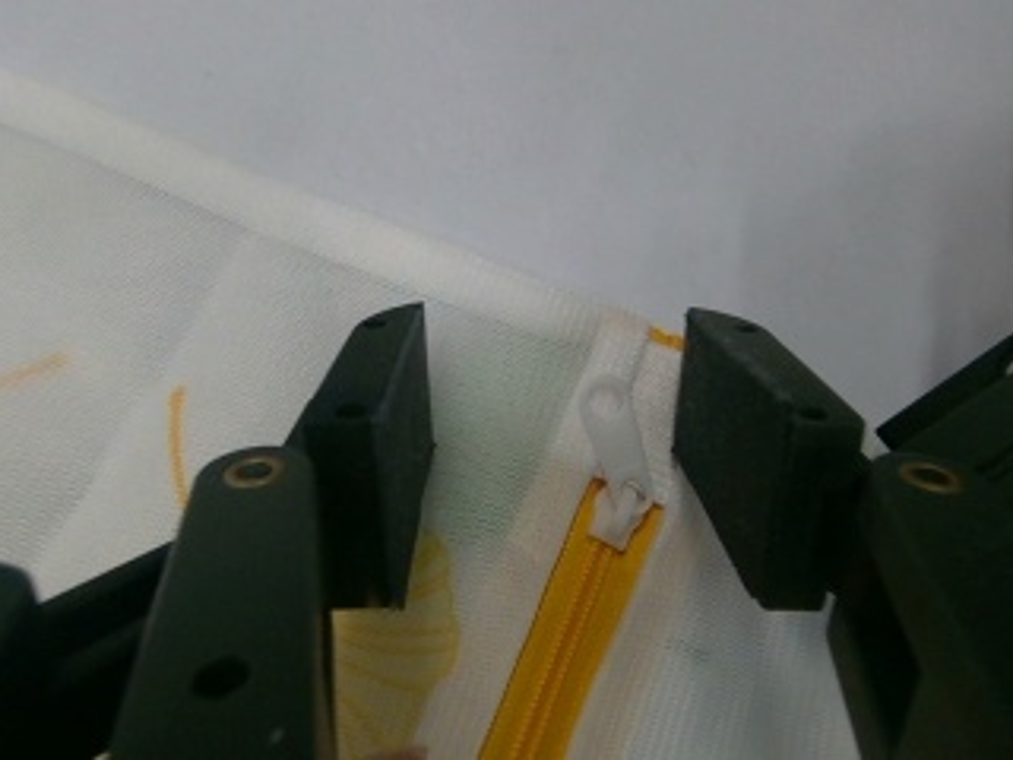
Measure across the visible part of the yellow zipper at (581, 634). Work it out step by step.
Actual span: about 1.2 cm
Opposite edges: (535, 616), (608, 645)
Span in the image = sqrt((608 - 535)^2 + (645 - 616)^2) = 79 px
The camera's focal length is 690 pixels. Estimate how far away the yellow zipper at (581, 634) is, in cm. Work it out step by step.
Depth = focal length * actual span / span in the image = 690 * 1.2 / 79 = 10.5 cm
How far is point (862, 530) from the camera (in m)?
0.069
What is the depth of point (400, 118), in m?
0.136
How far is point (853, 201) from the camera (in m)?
0.144
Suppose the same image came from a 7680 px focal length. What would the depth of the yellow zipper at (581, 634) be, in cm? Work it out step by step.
Depth = focal length * actual span / span in the image = 7680 * 1.2 / 79 = 116.7 cm
